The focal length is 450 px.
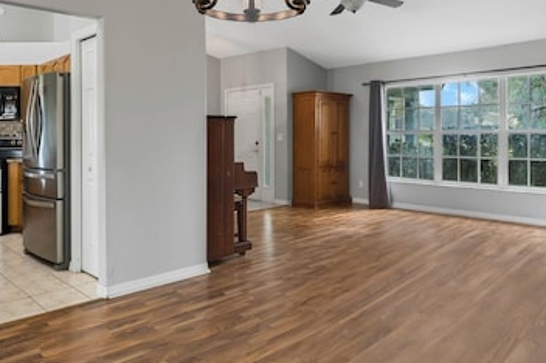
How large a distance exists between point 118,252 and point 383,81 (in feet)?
18.2

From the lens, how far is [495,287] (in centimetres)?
373

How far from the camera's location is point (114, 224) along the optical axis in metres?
3.39

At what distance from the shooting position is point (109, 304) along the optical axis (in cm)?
333

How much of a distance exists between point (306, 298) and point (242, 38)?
5496 mm

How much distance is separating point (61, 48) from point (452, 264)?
5.62 metres

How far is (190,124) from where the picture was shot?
3.83 meters

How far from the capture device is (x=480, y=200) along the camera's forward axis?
6.77 meters

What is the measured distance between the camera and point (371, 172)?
772 centimetres

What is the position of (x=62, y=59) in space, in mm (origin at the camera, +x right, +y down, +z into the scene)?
(-2179, -1271, 4499)

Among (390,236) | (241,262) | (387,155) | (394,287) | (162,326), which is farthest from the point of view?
(387,155)

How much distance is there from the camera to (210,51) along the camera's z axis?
340 inches

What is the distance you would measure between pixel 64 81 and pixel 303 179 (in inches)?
185

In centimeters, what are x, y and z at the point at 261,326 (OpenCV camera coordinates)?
(-8, 92, 301)

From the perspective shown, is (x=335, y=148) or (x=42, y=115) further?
(x=335, y=148)

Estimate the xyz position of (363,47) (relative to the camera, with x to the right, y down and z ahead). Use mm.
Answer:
(1465, -2188, 7074)

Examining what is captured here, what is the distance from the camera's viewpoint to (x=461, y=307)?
3.32m

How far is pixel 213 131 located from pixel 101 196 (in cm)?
127

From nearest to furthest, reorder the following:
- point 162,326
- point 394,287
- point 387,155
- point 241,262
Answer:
1. point 162,326
2. point 394,287
3. point 241,262
4. point 387,155

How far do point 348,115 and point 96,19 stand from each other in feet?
18.5

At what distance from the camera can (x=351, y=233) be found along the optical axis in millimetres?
5748

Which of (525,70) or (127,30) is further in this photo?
(525,70)
